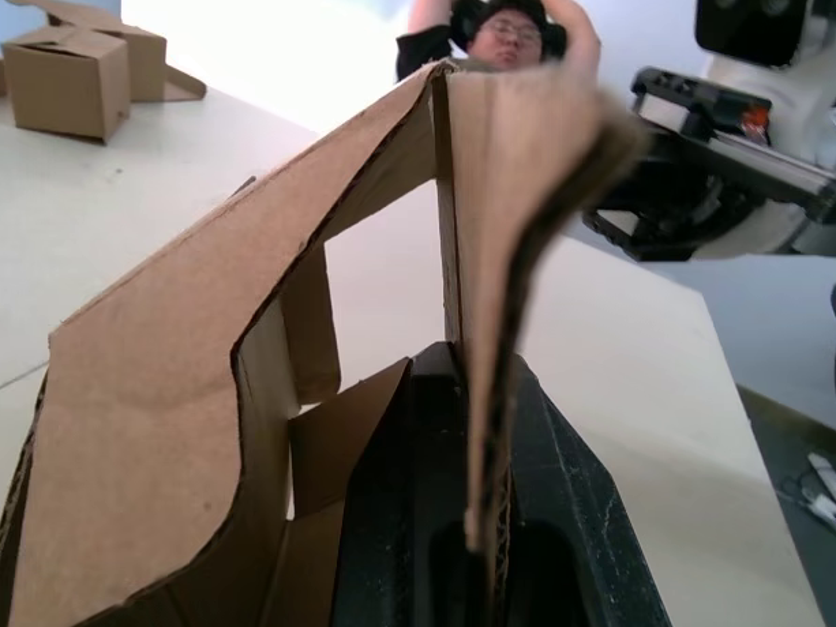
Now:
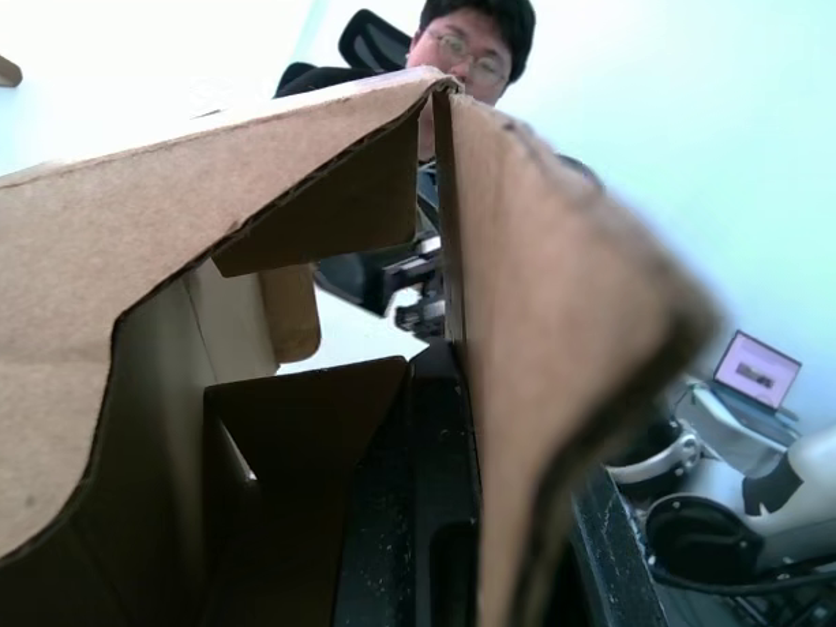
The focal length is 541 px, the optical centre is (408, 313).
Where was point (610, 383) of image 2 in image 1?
on the gripper
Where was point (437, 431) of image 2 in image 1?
on the gripper
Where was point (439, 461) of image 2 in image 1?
on the gripper
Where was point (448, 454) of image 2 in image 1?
on the gripper
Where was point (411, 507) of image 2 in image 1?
on the gripper
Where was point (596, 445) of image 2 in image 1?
on the gripper
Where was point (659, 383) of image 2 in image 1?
on the gripper
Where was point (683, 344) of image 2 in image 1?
on the gripper
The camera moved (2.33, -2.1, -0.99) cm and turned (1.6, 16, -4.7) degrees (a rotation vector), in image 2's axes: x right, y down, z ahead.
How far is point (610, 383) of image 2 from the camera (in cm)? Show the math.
Match in image 1: it moves with the camera, so can't triangulate
Depth ~ 4.5 cm
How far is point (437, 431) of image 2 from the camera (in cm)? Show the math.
Match in image 1: it moves with the camera, so can't triangulate
Depth ~ 6.7 cm
